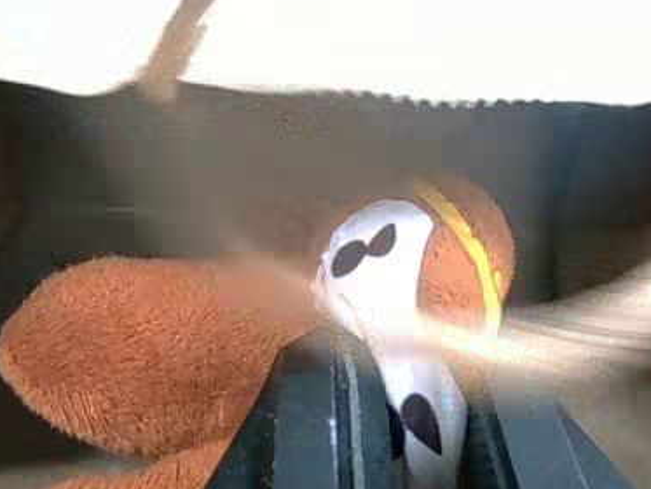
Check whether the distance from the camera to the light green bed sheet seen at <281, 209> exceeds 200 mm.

not in frame

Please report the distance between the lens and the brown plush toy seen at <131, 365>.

106 mm

